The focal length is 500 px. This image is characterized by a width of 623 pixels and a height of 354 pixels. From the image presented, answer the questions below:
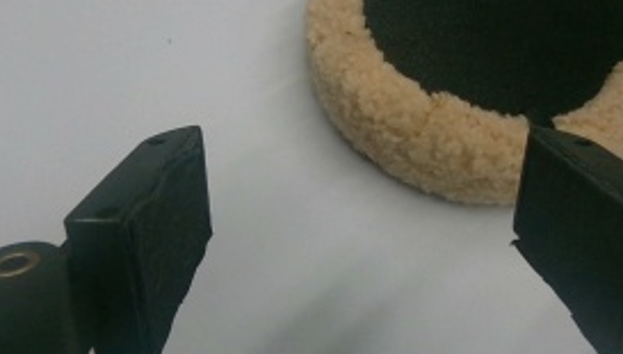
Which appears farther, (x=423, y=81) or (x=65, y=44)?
(x=65, y=44)

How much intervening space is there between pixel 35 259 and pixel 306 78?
133 mm

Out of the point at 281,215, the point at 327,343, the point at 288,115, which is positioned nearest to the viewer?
the point at 327,343

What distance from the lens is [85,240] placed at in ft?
0.245

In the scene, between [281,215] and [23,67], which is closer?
[281,215]

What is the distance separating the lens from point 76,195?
15.9cm

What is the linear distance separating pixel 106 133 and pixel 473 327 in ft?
0.443

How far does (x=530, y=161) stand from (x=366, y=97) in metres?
0.069

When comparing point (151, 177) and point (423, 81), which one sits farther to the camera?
point (423, 81)

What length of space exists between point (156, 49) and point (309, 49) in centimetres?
6.2

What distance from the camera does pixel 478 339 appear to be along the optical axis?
0.143m

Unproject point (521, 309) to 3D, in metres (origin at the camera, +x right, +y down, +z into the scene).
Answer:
(0.065, 0.041, 0.148)

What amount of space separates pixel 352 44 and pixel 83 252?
0.392ft

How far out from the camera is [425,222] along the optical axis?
0.162m

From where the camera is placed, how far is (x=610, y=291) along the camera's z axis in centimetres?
7.8

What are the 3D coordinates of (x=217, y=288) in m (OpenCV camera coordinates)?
(-0.027, 0.033, 0.146)

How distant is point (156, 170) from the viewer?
8.8cm

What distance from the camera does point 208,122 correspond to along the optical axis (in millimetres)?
178

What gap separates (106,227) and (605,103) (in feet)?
0.534

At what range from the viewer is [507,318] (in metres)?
0.146

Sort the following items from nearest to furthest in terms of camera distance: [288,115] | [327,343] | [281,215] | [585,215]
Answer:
[585,215], [327,343], [281,215], [288,115]

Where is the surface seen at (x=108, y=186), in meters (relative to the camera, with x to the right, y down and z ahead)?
(-0.034, 0.002, 0.084)

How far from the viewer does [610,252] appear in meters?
0.077
